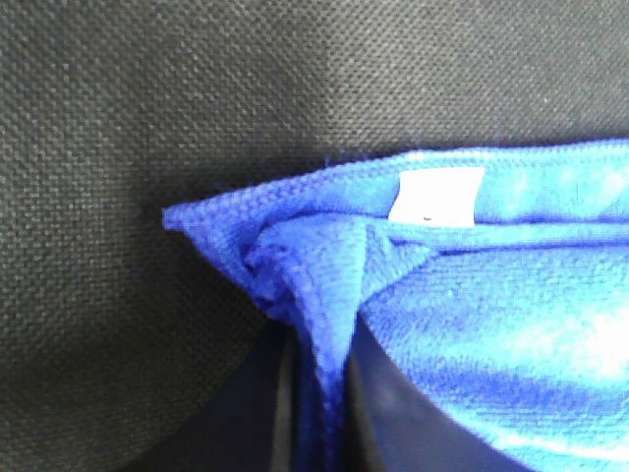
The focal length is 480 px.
hey which is further back, the spot at pixel <517, 222> or the spot at pixel <108, 303>
The spot at pixel <517, 222>, it's more distant.
Tell me how far into the scene the spot at pixel <329, 374> sits, measured from the camera. Use inches.
Approximately 3.3 inches.
i need the depth for the spot at pixel <514, 29>
Use inches.
About 5.4 inches.
Tell me the distance from the camera to the spot at pixel <368, 391>. Use inches.
The camera is 3.1 inches from the spot at pixel <368, 391>.
Determine the distance from the spot at pixel <368, 391> to the spot at pixel <514, 29>. Use inches.
4.3 inches
Need depth of the spot at pixel <400, 31> from the camera. Use inches.
That's 5.0 inches.
Work out how far the spot at pixel <221, 232> is from the camera's viewpoint. Use inches.
About 4.5 inches from the camera.
